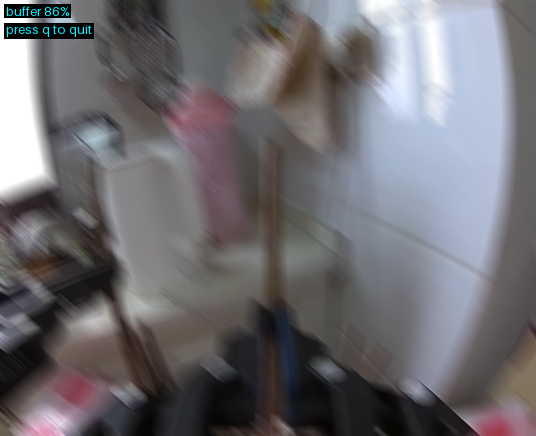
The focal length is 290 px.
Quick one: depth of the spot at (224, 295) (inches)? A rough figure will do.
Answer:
18
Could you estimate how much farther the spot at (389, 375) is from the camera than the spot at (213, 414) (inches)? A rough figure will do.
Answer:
16
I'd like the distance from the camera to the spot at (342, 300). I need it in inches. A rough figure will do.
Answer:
23
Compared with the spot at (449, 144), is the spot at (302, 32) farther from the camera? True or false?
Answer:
true
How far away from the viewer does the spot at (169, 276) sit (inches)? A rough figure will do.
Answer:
18
